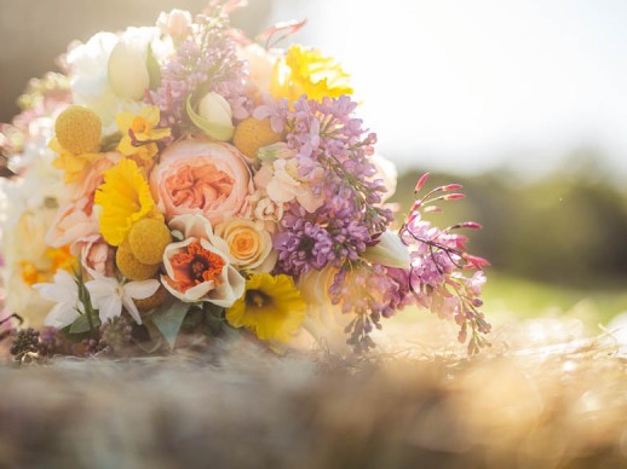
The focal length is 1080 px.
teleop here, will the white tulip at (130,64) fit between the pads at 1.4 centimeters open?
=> No.
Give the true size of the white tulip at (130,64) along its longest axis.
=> It's 4.8 centimeters long.
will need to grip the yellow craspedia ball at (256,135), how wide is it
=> Probably around 3.2 centimeters.
